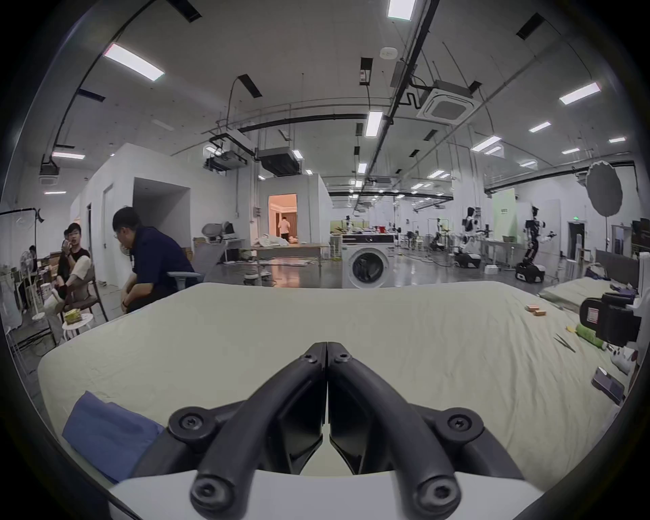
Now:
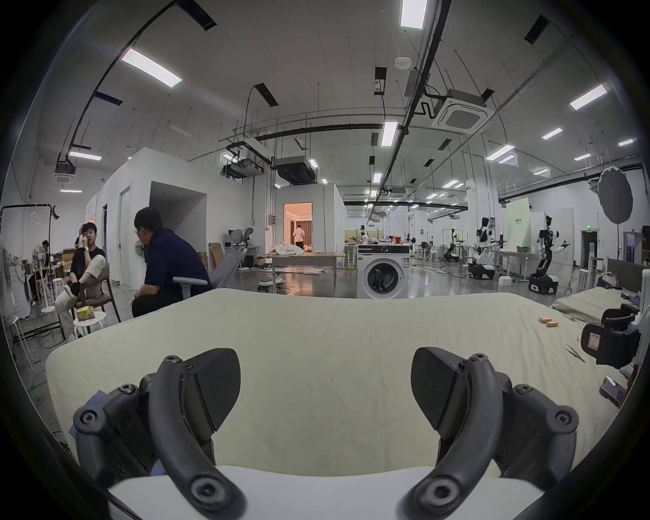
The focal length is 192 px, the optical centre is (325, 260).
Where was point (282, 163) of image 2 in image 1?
[266, 155]
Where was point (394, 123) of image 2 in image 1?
[379, 113]
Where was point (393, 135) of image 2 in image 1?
[378, 125]
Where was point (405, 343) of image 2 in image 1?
[389, 332]
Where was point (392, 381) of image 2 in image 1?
[377, 371]
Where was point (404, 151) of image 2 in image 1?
[389, 141]
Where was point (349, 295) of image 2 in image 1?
[335, 285]
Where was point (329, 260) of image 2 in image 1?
[314, 251]
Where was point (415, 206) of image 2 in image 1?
[401, 196]
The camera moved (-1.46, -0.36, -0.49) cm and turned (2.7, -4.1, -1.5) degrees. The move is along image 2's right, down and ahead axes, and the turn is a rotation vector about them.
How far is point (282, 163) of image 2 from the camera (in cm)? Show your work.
In image 1: (266, 155)
Lens distortion: too large to triangulate
Depth: about 554.1 cm
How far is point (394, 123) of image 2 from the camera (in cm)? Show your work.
In image 1: (379, 113)
Lens distortion: too large to triangulate
Depth: about 322.8 cm
